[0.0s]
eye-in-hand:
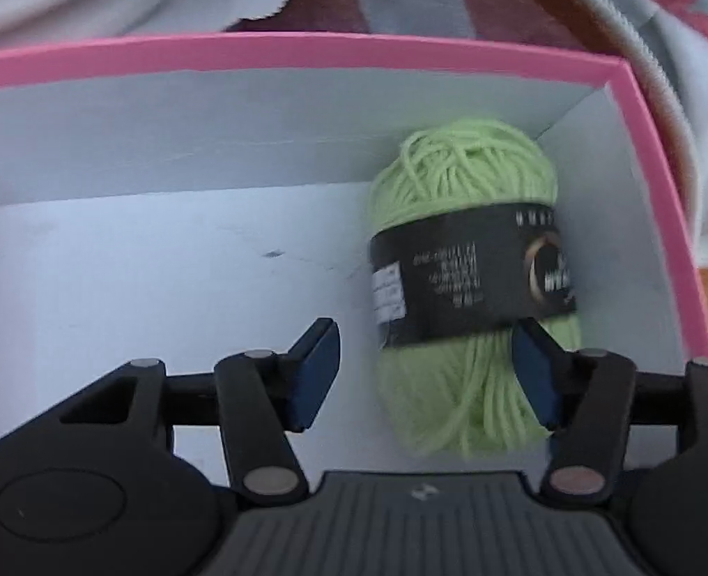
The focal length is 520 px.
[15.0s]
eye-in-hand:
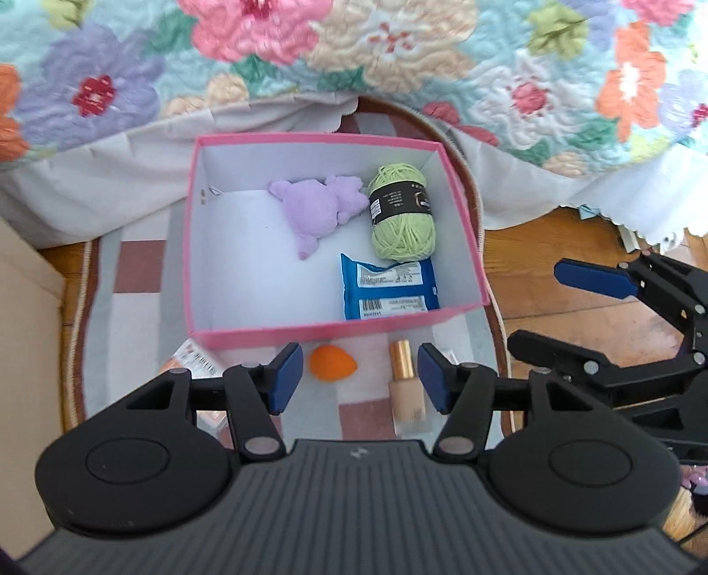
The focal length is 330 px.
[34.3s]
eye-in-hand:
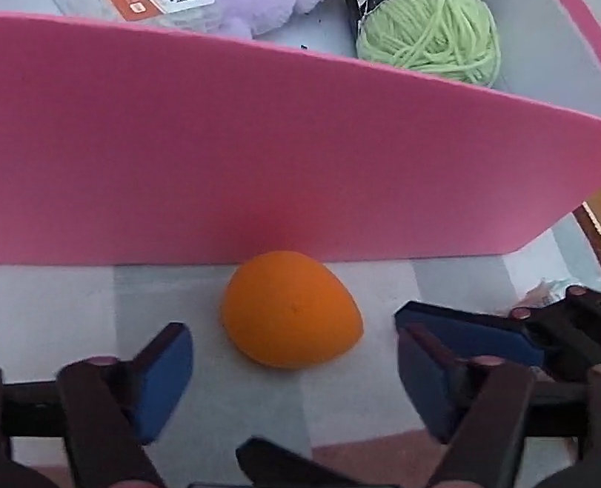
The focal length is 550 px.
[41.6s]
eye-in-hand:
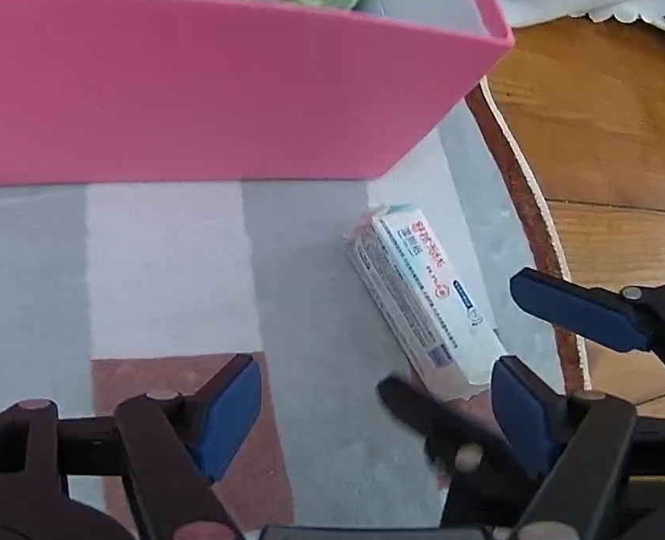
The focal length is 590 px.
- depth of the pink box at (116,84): 17.5cm
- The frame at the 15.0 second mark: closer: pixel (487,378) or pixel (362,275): Pixel (487,378)
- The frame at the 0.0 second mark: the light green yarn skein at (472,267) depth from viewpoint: 16.8cm
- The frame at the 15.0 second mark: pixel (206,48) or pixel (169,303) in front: Pixel (206,48)
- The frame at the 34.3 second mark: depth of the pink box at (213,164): 15.1cm
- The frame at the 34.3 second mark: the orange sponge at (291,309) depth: 17.8cm
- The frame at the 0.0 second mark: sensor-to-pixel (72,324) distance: 20.1cm
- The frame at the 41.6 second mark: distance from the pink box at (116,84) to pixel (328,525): 17.6cm
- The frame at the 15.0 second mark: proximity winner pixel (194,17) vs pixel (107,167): Pixel (194,17)
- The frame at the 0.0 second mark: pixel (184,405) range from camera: 9.6cm
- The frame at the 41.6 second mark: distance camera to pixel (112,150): 21.2cm
